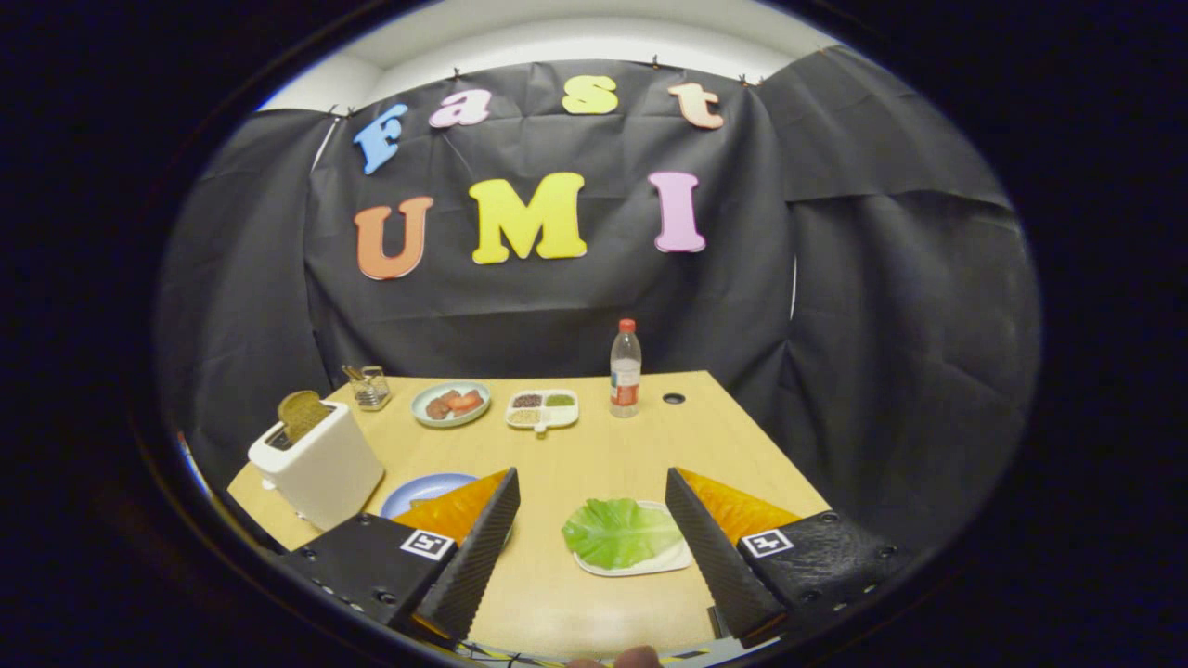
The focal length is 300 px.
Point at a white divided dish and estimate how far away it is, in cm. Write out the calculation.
Position in the image: (543, 409)
Edges: (504, 412), (580, 409)
Span in the image = √((580 − 504)² + (412 − 409)²) = 76 px
Real span ≈ 16.8 cm
Distance from the camera = focal length × real span ÷ span in the image = 300 × 16.8 ÷ 76 = 66.3 cm
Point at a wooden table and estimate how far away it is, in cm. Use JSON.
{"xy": [603, 445], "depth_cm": 52.8}
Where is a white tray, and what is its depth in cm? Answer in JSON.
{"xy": [670, 558], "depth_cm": 23.9}
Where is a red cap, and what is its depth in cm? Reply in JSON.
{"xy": [627, 327], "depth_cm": 57.8}
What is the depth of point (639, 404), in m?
0.67
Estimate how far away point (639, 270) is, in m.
0.89
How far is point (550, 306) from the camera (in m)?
0.90
